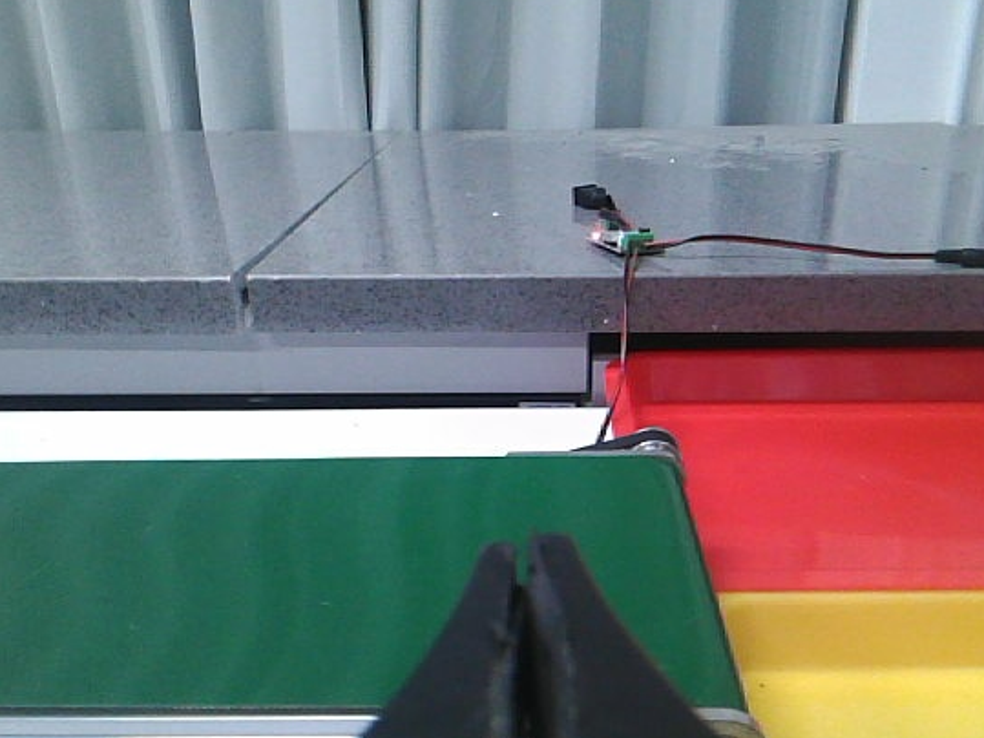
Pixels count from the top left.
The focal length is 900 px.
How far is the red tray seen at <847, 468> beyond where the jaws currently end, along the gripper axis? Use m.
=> 0.370 m
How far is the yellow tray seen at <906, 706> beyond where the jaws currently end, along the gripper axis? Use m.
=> 0.185 m
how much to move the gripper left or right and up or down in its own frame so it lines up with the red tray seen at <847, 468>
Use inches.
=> Right: 7.3 in, down: 6.6 in
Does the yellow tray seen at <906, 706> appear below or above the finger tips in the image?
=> Below
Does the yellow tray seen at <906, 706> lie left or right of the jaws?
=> Right
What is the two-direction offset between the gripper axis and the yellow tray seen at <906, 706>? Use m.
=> Right: 0.146 m, down: 0.176 m
